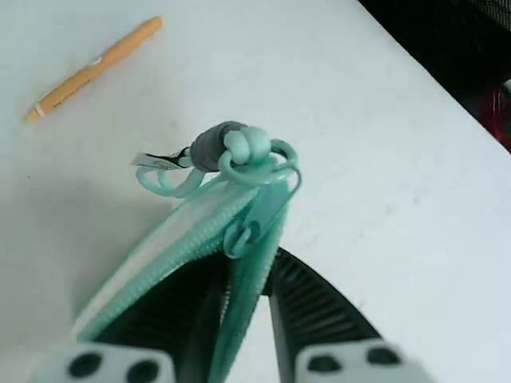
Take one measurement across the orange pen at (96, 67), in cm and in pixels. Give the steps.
Actual size ≈ 13.8 cm
Edge pixels: (25, 120), (162, 19)
Size in the image = √((162 − 25)² + (120 − 19)²) = 170 px
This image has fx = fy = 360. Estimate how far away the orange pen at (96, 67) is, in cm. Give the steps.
Distance = focal length × actual size ÷ size in the image = 360 × 13.8 ÷ 170 = 29.2 cm
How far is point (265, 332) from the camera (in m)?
0.30
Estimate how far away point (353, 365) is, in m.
0.08
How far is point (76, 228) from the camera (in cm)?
27.3
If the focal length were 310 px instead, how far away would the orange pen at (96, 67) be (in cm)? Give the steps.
Distance = focal length × actual size ÷ size in the image = 310 × 13.8 ÷ 170 = 25.2 cm
